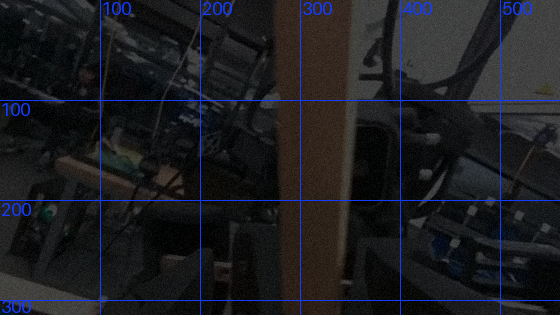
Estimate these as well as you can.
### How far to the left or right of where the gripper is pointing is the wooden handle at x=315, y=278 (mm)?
The left/right displacement of the wooden handle at x=315, y=278 relative to the tool tip is 5 millimetres right.

